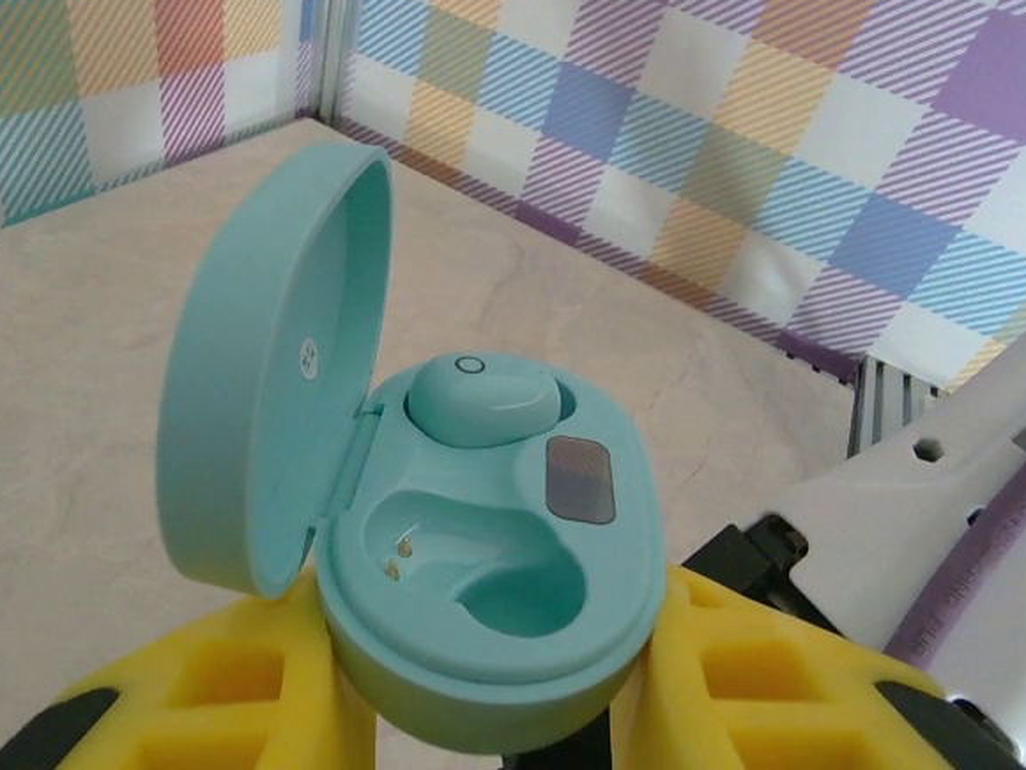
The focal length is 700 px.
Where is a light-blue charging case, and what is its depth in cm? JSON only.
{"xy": [494, 585], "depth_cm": 7.7}
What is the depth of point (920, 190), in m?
0.670
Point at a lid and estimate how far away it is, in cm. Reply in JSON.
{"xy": [310, 326], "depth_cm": 8.8}
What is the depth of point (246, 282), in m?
0.061
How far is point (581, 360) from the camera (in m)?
0.634
